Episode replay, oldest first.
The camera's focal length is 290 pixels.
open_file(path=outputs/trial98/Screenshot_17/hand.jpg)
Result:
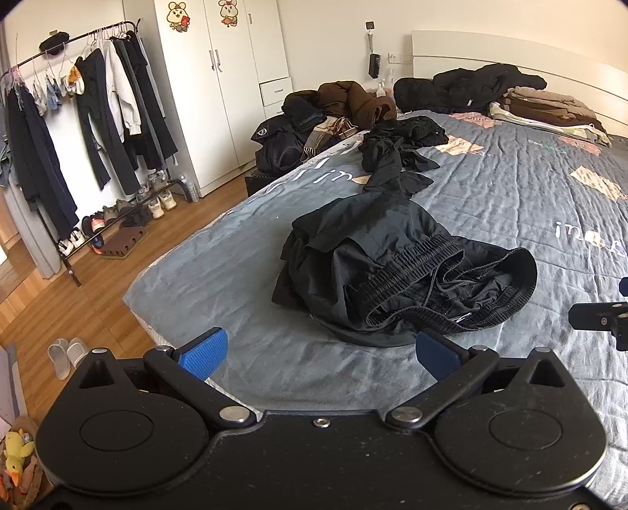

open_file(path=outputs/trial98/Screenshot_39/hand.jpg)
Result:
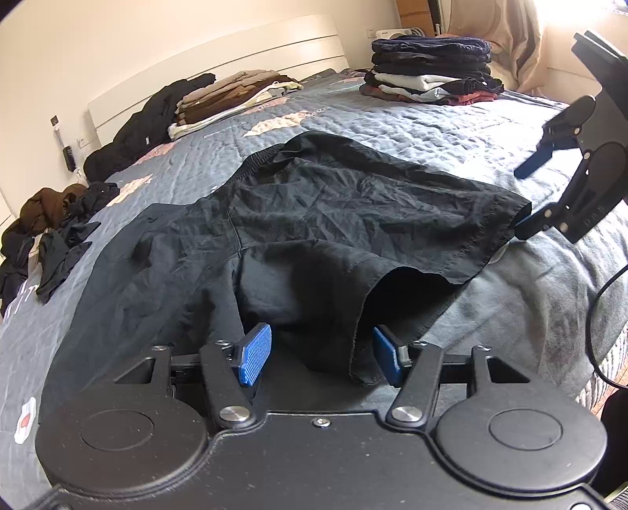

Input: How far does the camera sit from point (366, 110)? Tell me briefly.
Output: It's about 26.6 in away.
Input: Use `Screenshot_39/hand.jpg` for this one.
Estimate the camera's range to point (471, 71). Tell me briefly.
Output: Point (471, 71) sits about 22.6 in away.
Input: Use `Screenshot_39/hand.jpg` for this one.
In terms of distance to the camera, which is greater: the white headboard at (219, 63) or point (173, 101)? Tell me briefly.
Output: I think the white headboard at (219, 63).
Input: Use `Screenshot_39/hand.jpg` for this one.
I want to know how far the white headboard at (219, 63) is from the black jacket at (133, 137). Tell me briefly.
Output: Somewhere around 28.6 in.
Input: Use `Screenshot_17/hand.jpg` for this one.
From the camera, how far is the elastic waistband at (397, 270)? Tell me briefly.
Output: The elastic waistband at (397, 270) sits about 12.0 in away.
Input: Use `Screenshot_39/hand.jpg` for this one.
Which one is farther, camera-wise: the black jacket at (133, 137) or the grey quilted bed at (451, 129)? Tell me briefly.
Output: It's the black jacket.
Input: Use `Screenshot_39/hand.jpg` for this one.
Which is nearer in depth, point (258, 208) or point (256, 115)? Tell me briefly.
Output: It looks like point (258, 208) is nearer.
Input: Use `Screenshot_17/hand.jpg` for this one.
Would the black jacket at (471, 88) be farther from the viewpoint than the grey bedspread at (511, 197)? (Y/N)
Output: Y
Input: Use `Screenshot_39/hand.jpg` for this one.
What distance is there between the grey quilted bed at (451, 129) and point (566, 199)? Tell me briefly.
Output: About 14.2 in, straight-line.
